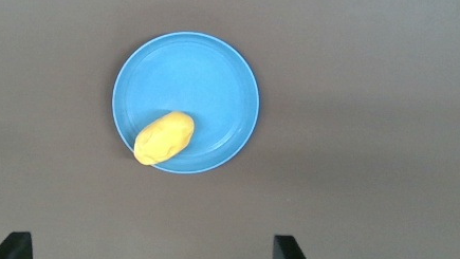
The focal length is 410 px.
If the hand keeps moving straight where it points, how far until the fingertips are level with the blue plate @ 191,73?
40.7 centimetres
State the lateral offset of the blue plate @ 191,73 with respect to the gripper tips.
right by 2.6 centimetres
